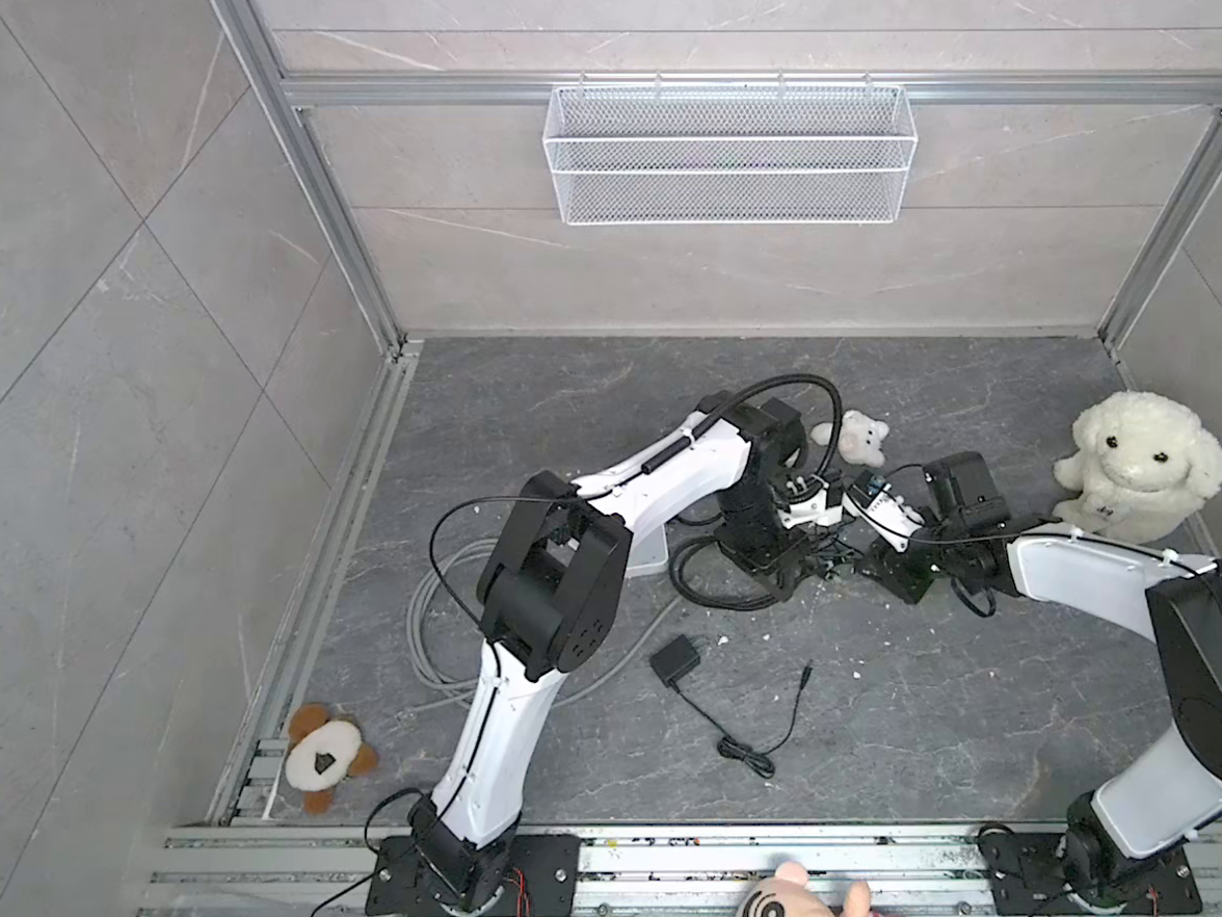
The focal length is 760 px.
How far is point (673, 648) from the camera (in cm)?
88.2
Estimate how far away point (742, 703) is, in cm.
86.3
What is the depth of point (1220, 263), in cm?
103.3
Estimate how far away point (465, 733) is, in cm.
61.7
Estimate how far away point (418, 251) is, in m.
1.146
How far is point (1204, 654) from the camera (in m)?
0.472
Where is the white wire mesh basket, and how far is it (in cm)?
(727, 163), 96.3 cm
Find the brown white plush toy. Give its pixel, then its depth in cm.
(325, 751), 79.9 cm
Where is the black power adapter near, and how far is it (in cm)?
(675, 657), 87.5 cm
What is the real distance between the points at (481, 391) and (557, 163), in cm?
41.2
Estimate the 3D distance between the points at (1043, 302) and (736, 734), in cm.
83.9
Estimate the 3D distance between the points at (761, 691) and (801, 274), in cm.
62.3
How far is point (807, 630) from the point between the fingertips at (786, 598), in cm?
6.8
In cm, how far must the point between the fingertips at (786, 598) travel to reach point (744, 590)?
8.3
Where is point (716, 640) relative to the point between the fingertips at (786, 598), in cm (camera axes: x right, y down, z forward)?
-8.1, 5.8, 2.7
